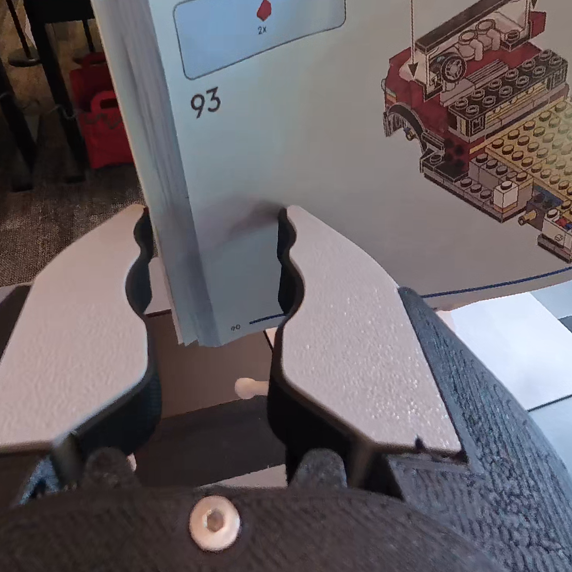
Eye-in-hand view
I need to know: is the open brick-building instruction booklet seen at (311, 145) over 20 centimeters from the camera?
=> No.
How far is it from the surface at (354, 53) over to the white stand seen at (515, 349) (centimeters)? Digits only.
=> 30.7
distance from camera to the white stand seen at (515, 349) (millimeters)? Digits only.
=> 361
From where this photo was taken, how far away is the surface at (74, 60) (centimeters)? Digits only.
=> 216.1
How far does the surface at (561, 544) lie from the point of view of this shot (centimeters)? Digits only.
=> 6.3
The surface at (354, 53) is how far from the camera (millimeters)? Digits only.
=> 115
